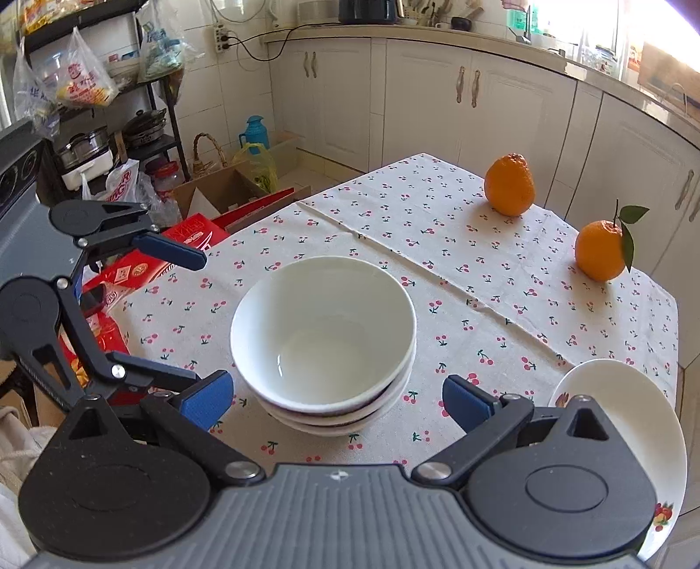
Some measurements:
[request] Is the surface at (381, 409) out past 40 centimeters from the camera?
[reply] no
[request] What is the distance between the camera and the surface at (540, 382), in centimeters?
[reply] about 25.2 centimeters
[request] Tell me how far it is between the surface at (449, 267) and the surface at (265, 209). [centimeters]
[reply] about 60.0 centimeters
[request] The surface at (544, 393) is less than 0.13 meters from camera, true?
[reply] no
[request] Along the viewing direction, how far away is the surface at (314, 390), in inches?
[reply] about 8.2 inches
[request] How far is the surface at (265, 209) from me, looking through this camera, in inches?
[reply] about 32.5 inches
